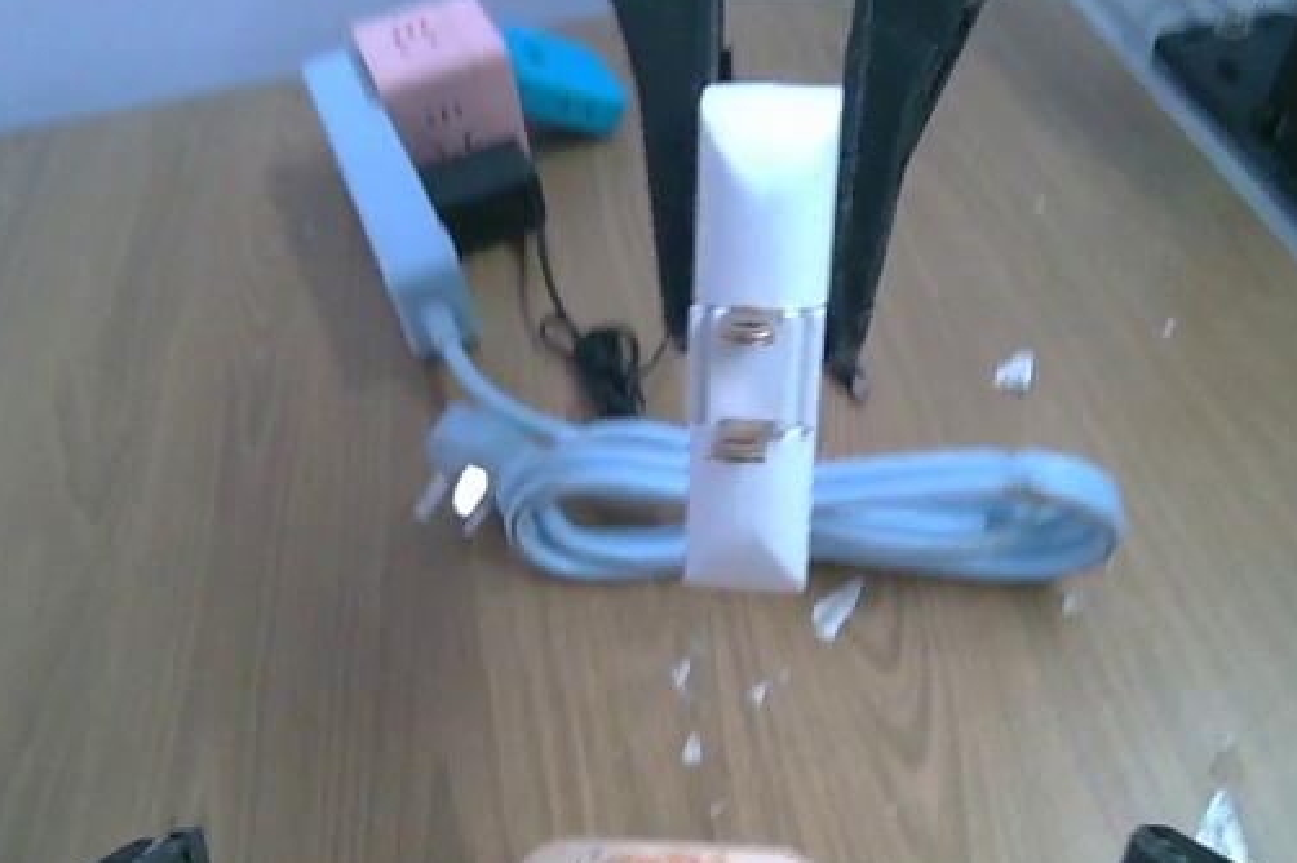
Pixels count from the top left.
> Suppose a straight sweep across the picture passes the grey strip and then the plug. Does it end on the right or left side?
Right
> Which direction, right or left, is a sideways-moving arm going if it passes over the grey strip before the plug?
Right
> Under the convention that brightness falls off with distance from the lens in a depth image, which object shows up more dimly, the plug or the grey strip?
The grey strip
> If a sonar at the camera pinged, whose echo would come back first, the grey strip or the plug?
The plug
